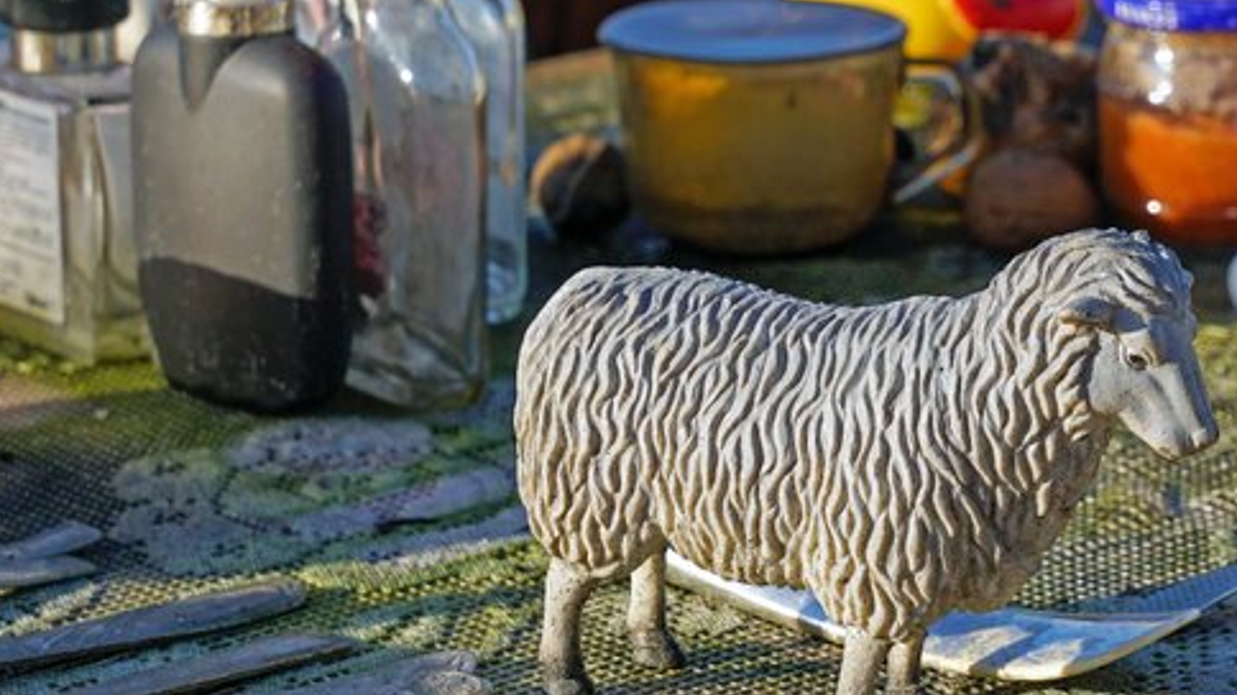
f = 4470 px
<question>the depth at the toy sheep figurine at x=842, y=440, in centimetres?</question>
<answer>92.8 cm</answer>
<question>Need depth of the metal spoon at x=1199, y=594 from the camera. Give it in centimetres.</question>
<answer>101.8 cm</answer>
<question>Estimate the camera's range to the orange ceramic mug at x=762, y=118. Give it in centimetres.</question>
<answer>121.8 cm</answer>
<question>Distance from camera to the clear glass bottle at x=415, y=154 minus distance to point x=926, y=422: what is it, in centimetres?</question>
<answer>19.8 cm</answer>
